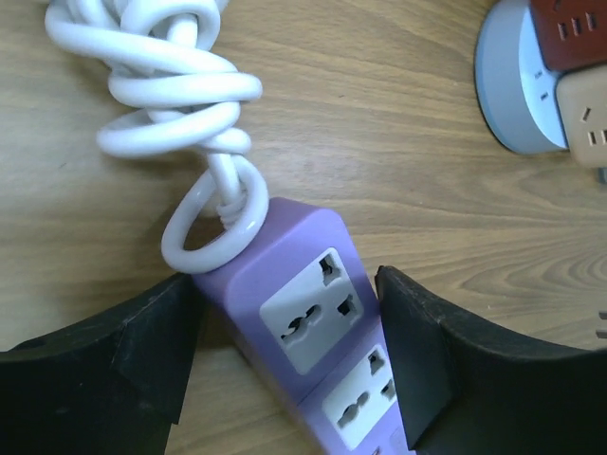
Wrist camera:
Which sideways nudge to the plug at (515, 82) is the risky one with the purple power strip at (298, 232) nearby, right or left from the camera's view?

Left

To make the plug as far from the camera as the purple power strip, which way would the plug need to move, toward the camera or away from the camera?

Toward the camera

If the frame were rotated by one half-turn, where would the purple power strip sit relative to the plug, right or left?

Right

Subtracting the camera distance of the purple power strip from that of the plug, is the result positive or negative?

Positive

